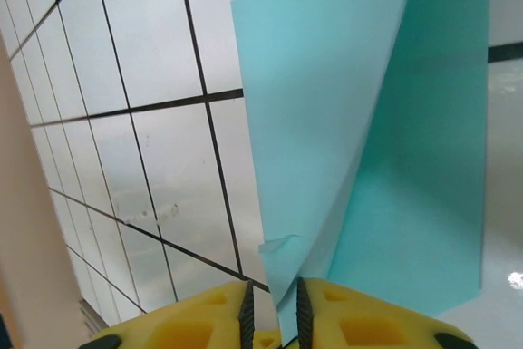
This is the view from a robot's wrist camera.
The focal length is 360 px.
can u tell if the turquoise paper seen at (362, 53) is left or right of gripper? right
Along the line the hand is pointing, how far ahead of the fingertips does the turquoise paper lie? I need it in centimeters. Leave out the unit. 4.5
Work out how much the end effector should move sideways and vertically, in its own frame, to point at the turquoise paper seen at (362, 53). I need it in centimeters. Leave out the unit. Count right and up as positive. (2.6, 5.4)
